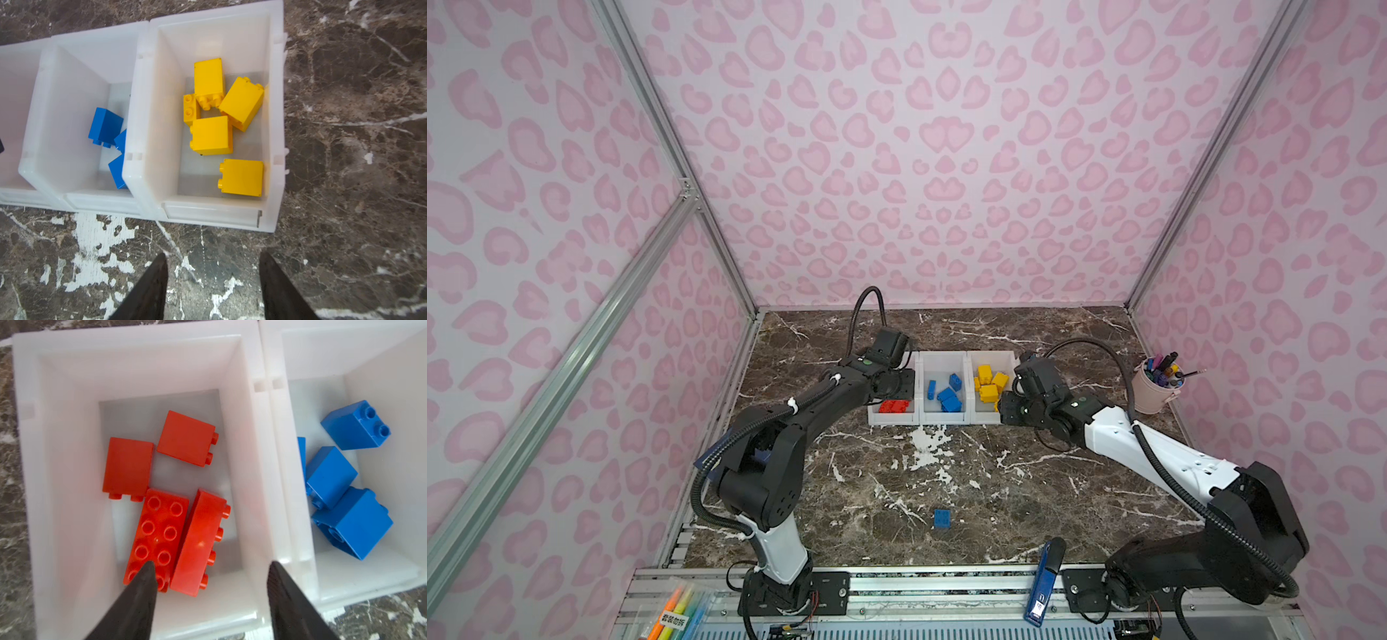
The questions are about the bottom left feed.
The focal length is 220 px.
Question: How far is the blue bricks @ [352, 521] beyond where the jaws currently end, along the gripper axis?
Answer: 60 millimeters.

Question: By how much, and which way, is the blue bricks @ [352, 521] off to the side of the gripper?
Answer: Right by 107 millimeters.

